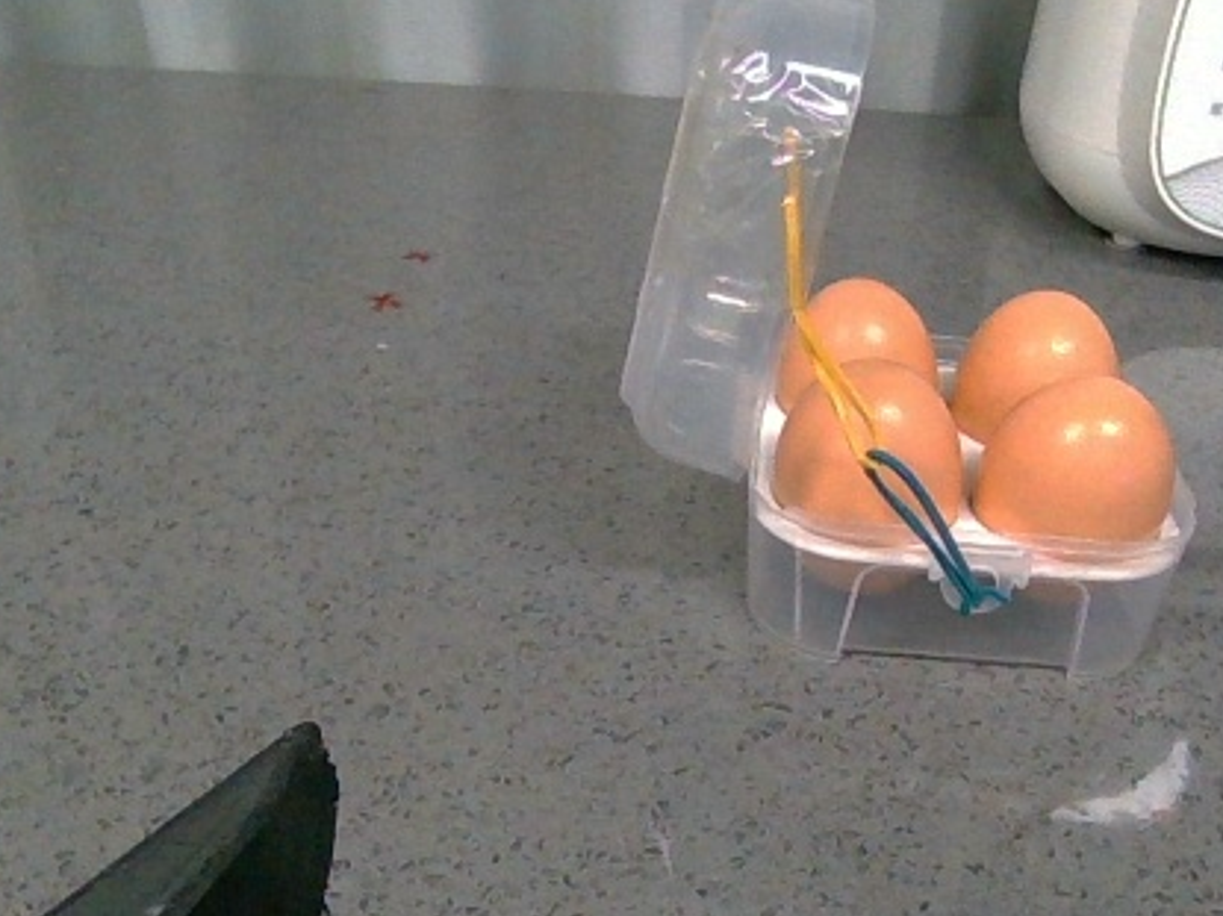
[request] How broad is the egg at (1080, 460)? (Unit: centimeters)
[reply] About 4.0 cm
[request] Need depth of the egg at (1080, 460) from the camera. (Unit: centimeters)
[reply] About 24.4 cm
